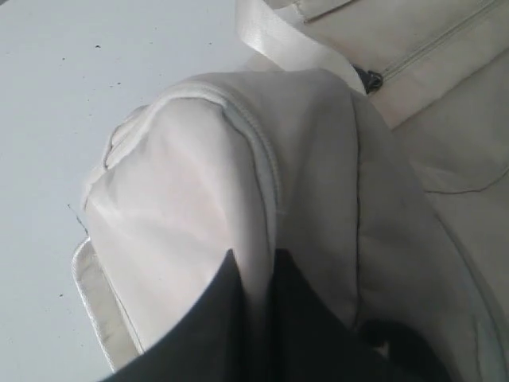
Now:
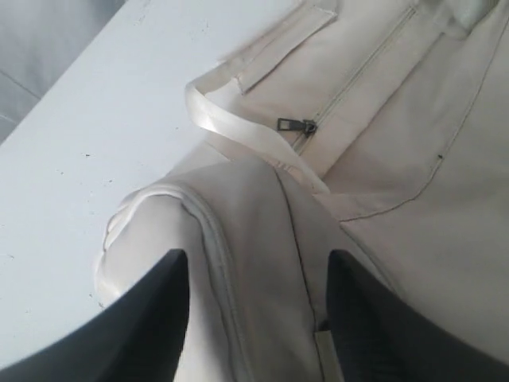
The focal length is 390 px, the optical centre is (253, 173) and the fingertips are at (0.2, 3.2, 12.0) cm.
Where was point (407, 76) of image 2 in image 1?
[499, 54]
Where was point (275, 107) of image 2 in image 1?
[340, 47]
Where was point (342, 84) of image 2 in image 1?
[424, 43]
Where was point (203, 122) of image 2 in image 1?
[250, 39]
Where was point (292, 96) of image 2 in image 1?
[362, 41]
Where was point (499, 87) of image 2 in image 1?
out of view
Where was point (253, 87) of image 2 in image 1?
[319, 17]
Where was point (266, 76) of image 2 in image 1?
[336, 10]
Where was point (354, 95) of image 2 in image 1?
[435, 58]
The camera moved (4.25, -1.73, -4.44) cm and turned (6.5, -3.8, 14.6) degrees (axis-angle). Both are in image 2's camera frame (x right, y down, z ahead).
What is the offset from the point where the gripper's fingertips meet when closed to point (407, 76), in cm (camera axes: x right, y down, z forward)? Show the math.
In image 1: (499, 54)
Lens distortion: small
With the camera's turn undone = (499, 54) rotated by (-6.5, 3.8, -14.6) degrees = (493, 36)
Disparity in x = 493 - 407 = 86 px
Pixels from centre = 493 - 253 = 240 px
Depth = (focal length * move right - pixels from centre * move ahead) / disparity = (390 * 4.25 - 240 * (-4.44)) / 86 = (1657.5 - (-1065.6)) / 86 = 2723.1 / 86 = 31.7 cm
Right of the camera = (x - centre x) * depth / focal length = (407 - 253) * 31.7 / 390 = 12.5 cm
Down from the camera = (y - centre y) * depth / focal length = (76 - 173) * 31.7 / 390 = -7.9 cm
From the fingertips = (right, down, depth) - fingertips = (12.5, -7.9, 31.7) - (0.2, 3.2, 12.0) = (12.3, -11.1, 19.7) cm
Between the fingers? no
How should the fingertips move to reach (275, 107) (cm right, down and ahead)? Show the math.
In image 1: (340, 47)
Lens distortion: small
With the camera's turn undone = (340, 47) rotated by (-6.5, 3.8, -14.6) degrees = (335, 72)
Disparity in x = 335 - 275 = 60 px
Pixels from centre = 335 - 253 = 82 px
Depth = (focal length * move right - pixels from centre * move ahead) / disparity = (390 * 4.25 - 82 * (-4.44)) / 60 = (1657.5 - (-364.08)) / 60 = 2021.58 / 60 = 33.7 cm
Right of the camera = (x - centre x) * depth / focal length = (275 - 253) * 33.7 / 390 = 1.9 cm
Down from the camera = (y - centre y) * depth / focal length = (107 - 173) * 33.7 / 390 = -5.7 cm
From the fingertips = (right, down, depth) - fingertips = (1.9, -5.7, 33.7) - (0.2, 3.2, 12.0) = (1.7, -8.9, 21.7) cm
Between the fingers? no
